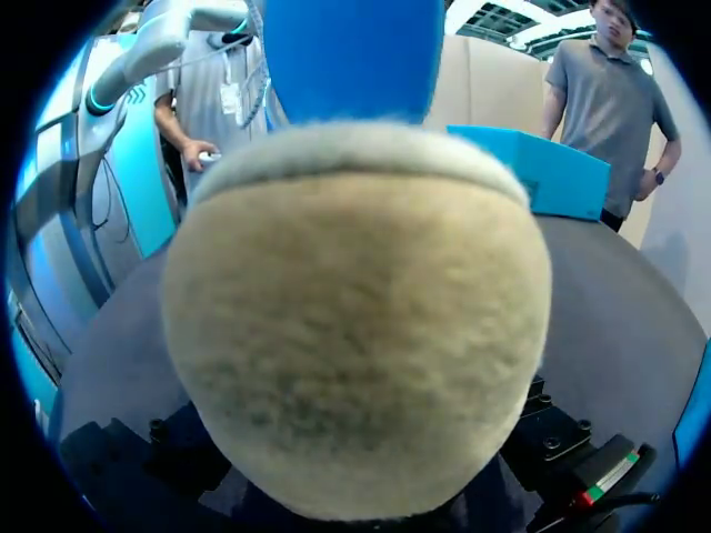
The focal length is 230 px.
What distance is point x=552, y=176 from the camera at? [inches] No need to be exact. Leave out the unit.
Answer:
12
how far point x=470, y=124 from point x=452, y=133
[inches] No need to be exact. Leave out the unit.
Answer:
59
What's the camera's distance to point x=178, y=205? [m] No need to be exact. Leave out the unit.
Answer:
1.78
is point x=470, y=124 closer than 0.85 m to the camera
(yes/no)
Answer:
no
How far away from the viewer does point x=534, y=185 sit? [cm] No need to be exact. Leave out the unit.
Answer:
31
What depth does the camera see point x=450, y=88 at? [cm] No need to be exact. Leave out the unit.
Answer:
139
